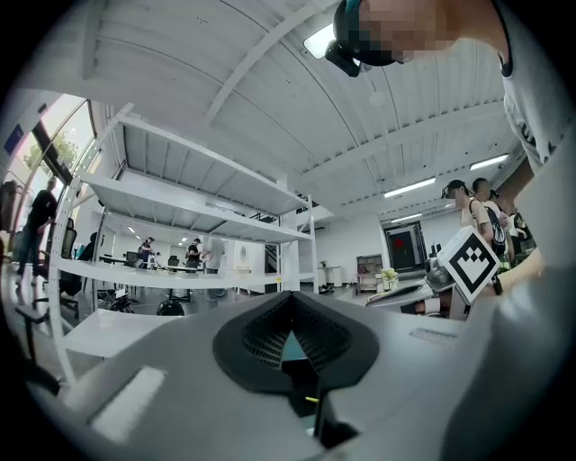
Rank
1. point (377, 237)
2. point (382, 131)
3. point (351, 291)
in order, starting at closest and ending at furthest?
point (382, 131), point (351, 291), point (377, 237)

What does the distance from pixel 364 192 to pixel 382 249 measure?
7.096ft

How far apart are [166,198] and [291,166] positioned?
7.035 ft

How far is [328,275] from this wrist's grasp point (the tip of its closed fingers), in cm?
497.0

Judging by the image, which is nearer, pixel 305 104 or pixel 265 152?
pixel 305 104

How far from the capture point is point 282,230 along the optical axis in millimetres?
1173

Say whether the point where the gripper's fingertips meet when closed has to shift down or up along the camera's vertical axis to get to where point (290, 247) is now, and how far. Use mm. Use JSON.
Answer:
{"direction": "down", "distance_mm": 205}

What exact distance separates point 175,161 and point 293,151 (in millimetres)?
1697

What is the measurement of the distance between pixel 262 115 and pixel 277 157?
0.77 metres

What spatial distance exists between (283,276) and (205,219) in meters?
0.75

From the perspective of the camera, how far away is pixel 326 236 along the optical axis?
5047 mm

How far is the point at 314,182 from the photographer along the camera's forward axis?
2.84 m

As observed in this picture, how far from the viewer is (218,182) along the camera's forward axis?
111.9 centimetres

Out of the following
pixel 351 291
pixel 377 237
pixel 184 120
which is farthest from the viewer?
pixel 377 237

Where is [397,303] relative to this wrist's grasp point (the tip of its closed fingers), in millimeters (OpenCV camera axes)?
(135, 48, 29)

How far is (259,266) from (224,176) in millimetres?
3053

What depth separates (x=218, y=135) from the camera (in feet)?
4.48

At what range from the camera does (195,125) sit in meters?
1.18

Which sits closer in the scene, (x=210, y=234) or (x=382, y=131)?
(x=210, y=234)

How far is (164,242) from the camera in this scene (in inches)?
210.54

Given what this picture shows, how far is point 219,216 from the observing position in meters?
0.76

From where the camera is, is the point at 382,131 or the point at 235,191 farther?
the point at 382,131

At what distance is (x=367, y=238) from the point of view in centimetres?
433.4

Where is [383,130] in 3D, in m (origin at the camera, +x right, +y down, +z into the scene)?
(1.261, -1.323, 1.375)

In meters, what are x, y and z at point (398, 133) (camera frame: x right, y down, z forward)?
(1.607, -1.407, 1.453)

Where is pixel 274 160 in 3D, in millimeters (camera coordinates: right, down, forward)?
(-248, -1091, 2055)

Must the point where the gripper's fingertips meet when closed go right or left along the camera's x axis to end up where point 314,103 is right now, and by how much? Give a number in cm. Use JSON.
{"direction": "right", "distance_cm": 28.0}
